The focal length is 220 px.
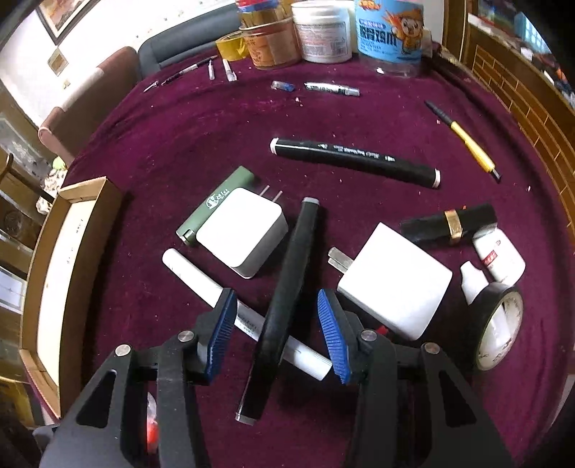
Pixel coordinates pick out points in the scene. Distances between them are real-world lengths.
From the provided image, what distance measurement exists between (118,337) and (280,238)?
0.173 metres

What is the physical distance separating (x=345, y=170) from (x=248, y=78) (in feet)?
0.779

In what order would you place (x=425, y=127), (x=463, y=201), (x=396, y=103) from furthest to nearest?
(x=396, y=103), (x=425, y=127), (x=463, y=201)

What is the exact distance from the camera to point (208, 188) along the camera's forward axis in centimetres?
19.2

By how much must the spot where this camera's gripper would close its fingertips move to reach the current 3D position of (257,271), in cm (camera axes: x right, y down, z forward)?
(-1.3, -1.3, 2.0)

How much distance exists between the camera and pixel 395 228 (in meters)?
0.139

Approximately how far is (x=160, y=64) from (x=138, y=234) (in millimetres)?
1505

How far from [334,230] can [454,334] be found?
11.4 centimetres

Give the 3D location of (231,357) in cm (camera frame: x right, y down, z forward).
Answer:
(-2.9, 7.9, 12.8)

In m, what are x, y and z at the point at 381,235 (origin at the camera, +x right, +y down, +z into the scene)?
(0.059, -0.001, 0.114)

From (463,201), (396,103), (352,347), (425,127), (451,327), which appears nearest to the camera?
(352,347)

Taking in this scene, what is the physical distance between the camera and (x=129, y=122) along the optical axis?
1.061 ft

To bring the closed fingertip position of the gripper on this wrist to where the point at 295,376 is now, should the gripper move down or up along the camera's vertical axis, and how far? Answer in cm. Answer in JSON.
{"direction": "down", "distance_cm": 4.9}

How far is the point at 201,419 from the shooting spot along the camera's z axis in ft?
0.364

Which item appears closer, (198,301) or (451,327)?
(451,327)

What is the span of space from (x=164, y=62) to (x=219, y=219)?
1.545 meters

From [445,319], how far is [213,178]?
220 mm

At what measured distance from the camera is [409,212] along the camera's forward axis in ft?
0.463

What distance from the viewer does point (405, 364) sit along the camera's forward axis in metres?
0.061

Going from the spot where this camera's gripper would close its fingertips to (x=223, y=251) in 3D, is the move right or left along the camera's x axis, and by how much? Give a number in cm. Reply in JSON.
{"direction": "left", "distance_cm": 3.3}

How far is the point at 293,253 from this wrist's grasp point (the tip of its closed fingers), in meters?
0.028

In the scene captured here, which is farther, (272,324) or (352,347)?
(272,324)

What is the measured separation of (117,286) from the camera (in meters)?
0.171

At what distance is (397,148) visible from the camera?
0.546 ft

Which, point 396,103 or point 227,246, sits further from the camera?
point 396,103

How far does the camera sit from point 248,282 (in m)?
0.148

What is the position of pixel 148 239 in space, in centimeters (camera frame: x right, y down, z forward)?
(-12.0, 0.3, 18.4)
